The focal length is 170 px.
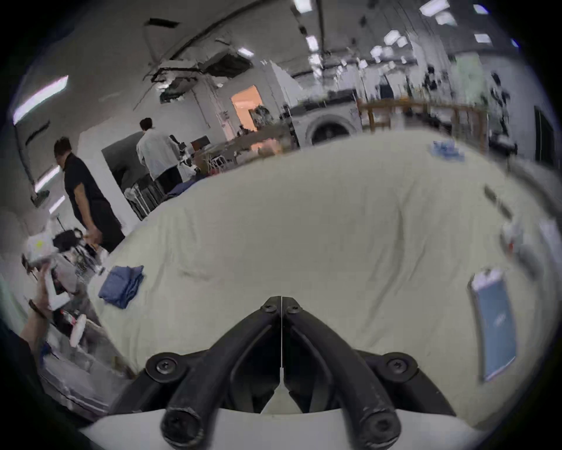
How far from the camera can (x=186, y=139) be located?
4.736 m

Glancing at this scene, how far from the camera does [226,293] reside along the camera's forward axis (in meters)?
0.275

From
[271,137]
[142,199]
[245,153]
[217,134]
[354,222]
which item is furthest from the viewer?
[217,134]

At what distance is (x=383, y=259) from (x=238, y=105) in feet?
23.828

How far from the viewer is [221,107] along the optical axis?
5.231 metres

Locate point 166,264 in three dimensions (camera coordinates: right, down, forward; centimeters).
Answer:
(-34.3, 11.8, 41.4)

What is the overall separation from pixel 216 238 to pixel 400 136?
0.946 meters

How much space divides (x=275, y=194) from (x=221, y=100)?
714.0 centimetres

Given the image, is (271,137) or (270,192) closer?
(270,192)

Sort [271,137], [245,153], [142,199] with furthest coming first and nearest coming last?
[142,199]
[245,153]
[271,137]

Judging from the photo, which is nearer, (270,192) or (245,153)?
(270,192)

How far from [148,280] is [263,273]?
0.386m

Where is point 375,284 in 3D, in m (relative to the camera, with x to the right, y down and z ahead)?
(0.131, 0.083, 0.199)

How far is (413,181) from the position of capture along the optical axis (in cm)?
33.1

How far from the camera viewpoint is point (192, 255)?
40.7 cm

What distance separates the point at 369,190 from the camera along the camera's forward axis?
36.9 centimetres

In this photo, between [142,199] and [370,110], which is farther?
[142,199]

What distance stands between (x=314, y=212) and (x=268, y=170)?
0.484 metres

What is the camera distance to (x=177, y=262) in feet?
1.327

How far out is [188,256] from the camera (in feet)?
1.337

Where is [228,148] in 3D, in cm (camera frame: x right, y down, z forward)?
(-58.2, -84.7, 166.5)

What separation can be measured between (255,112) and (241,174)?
44.94 inches

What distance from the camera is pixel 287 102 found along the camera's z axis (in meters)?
5.217
